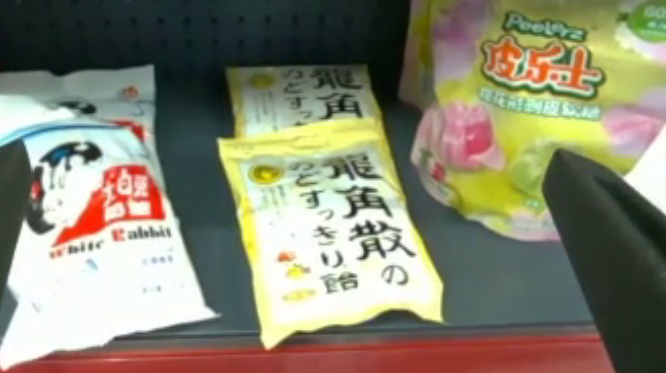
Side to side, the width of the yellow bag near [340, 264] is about 113 mm.
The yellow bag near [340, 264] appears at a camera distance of 431 mm.
